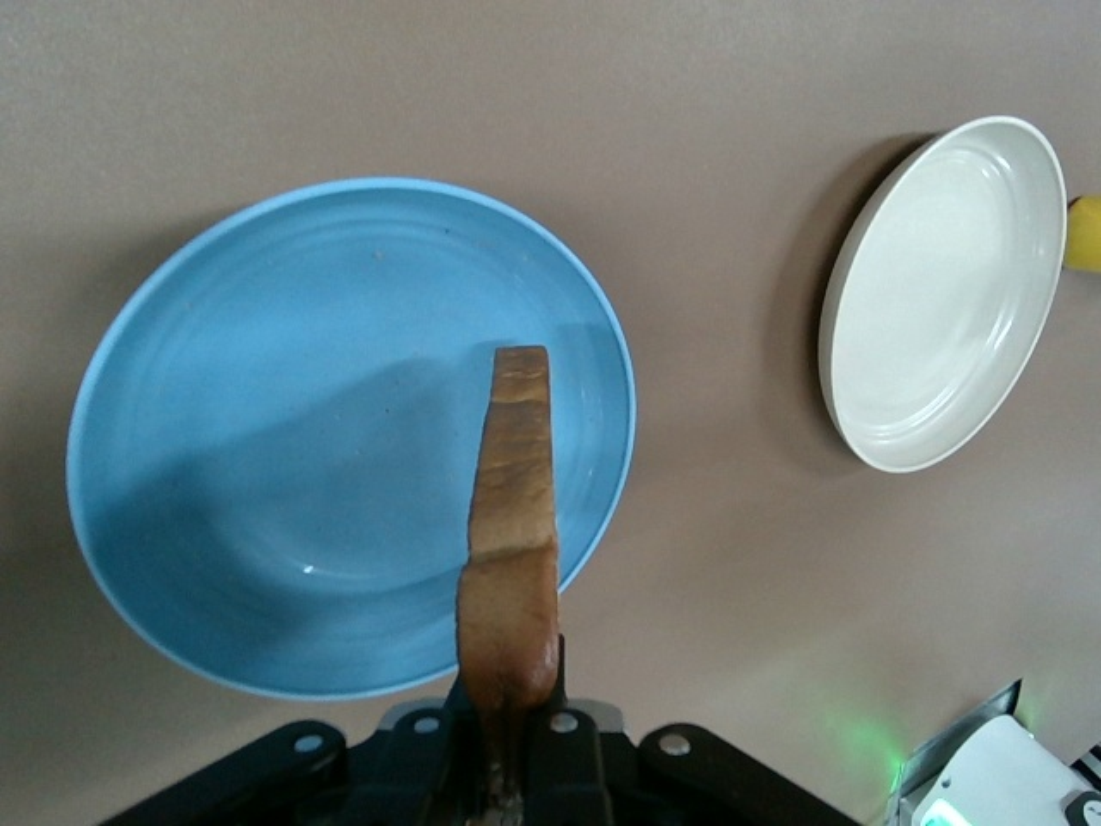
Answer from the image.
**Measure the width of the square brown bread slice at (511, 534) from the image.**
1.8 cm, roughly.

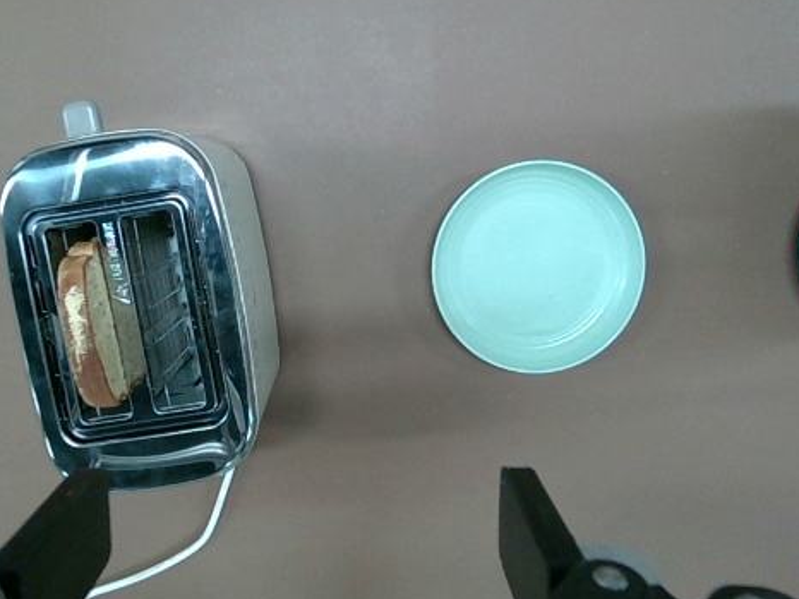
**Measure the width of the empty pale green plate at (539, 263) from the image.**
19.9 cm, roughly.

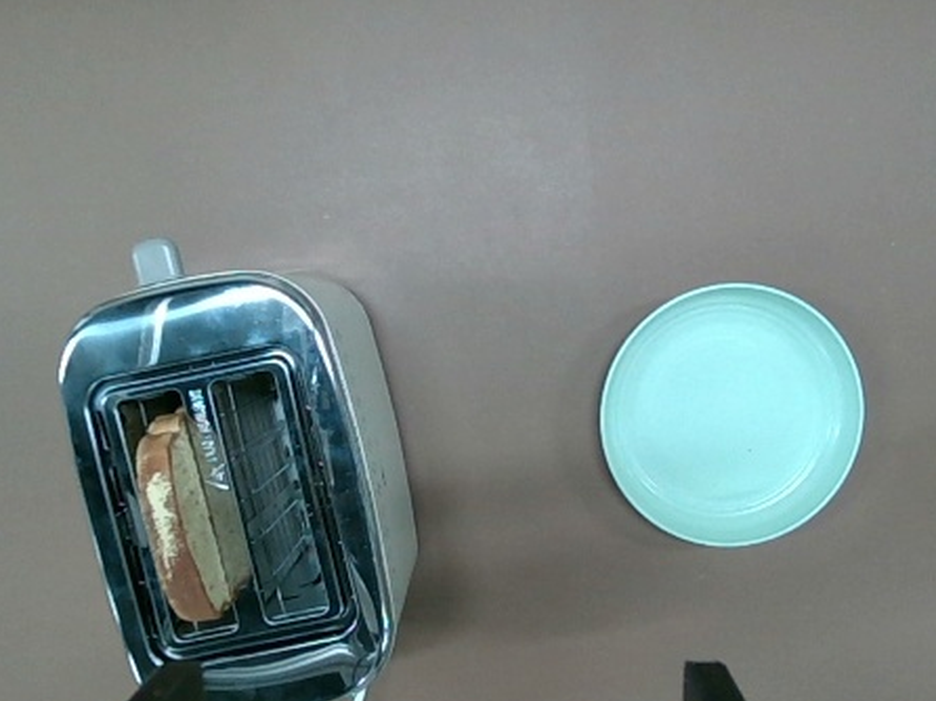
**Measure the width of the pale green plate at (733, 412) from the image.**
19.9 cm, roughly.

